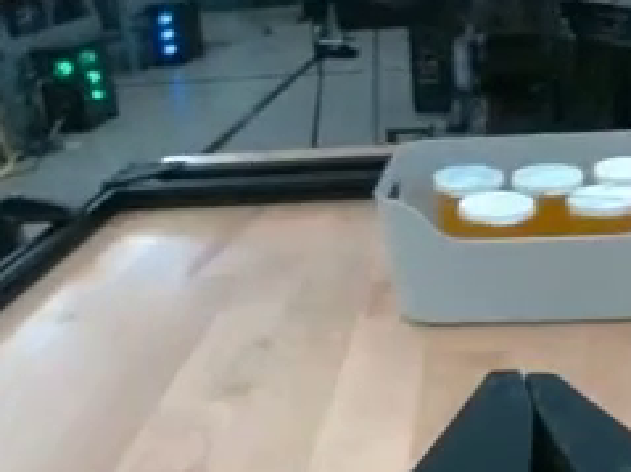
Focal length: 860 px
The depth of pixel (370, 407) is 43.4 cm.
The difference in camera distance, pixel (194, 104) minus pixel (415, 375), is 484.2 cm.
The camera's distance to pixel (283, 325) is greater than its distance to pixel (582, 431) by 45.6 cm.
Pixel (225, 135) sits 455.3 cm from the camera.
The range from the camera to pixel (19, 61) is 478.6 cm.
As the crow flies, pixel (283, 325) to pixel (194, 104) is 488.3 cm.
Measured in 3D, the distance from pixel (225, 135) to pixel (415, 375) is 416.5 cm.
